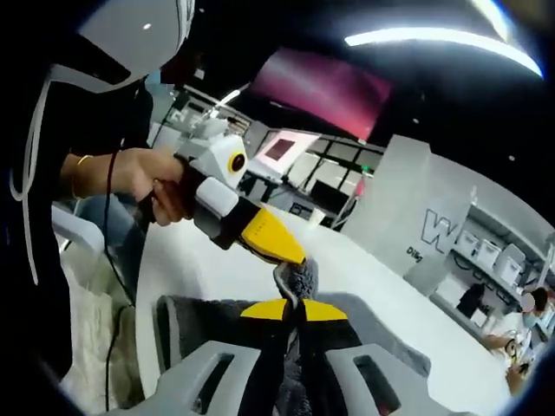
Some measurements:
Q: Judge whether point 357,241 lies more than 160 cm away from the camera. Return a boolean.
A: true
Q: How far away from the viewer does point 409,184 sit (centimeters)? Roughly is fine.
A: Depth: 235 cm.
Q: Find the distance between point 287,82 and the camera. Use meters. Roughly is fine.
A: Point 287,82 sits about 0.67 m away.
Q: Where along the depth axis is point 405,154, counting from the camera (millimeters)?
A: The camera is 2442 mm from point 405,154.
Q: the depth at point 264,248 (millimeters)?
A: Approximately 137 mm.
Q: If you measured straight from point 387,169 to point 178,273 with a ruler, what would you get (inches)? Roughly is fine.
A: It's about 124 in.
